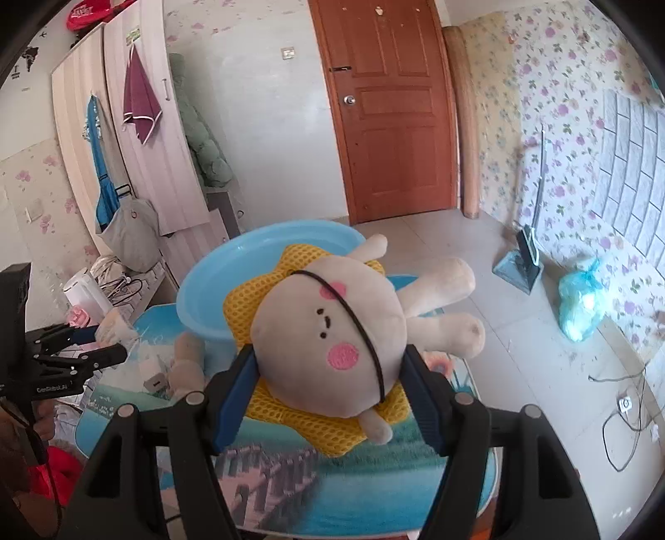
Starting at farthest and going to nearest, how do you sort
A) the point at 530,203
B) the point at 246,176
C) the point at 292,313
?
the point at 246,176 > the point at 530,203 > the point at 292,313

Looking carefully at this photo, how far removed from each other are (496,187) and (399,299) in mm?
1753

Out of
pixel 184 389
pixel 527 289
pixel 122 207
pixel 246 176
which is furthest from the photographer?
pixel 246 176

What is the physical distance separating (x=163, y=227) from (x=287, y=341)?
1.132 m

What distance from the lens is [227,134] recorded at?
133.4cm

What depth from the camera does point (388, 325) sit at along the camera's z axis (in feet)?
0.332

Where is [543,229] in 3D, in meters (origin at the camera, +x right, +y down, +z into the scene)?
(1.169, -0.277, 1.008)

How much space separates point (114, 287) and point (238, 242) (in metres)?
0.877

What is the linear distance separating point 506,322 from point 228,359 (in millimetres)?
1076

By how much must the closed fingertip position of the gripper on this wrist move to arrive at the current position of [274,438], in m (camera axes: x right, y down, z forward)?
(-0.056, 0.122, 0.087)

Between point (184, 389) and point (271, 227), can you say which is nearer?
point (184, 389)

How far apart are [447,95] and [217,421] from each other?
78.86 inches

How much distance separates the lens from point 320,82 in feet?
4.014

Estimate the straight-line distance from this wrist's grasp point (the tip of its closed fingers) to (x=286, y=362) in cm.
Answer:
3.5

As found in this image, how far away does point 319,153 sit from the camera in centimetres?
150.7

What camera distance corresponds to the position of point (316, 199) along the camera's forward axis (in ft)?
5.554

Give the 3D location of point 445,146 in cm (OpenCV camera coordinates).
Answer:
(84.3, -96.6, 152.7)

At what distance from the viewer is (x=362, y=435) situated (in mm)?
106

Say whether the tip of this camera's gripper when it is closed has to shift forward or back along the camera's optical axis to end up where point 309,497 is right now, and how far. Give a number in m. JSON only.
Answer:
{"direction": "forward", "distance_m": 0.033}

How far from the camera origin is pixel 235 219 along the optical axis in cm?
143.3

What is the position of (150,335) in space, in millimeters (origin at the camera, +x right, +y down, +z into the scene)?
(-332, 103, 381)

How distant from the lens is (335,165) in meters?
1.568

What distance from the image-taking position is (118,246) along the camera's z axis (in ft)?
2.521

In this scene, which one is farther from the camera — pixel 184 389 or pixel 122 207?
pixel 122 207

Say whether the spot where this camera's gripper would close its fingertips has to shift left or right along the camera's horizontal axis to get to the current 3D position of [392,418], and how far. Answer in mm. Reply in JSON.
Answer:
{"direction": "right", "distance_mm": 29}

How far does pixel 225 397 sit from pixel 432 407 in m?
0.069

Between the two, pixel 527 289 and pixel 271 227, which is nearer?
pixel 271 227
